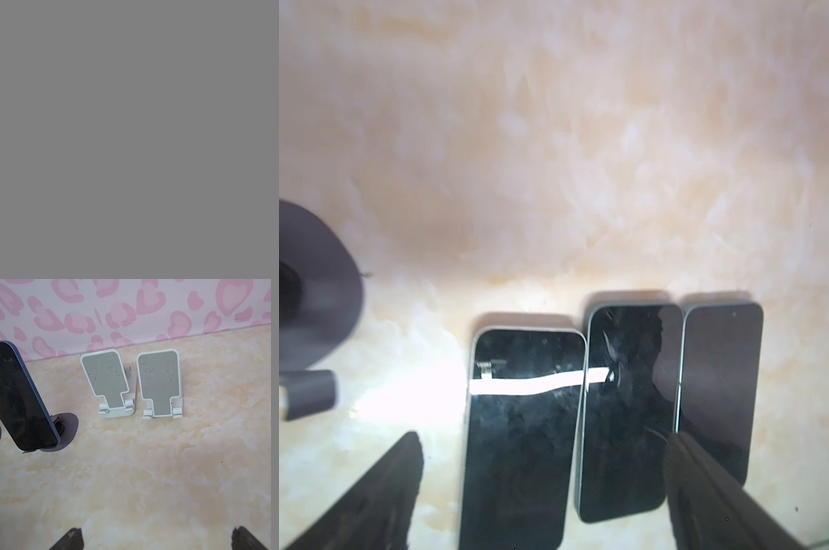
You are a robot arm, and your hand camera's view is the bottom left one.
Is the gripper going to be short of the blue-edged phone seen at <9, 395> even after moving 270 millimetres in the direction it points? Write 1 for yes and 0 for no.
0
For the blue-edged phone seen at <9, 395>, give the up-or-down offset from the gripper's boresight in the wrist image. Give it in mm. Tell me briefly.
Shift 25 millimetres up to line up.
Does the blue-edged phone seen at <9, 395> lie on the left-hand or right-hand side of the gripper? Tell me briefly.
From what I can see, left.
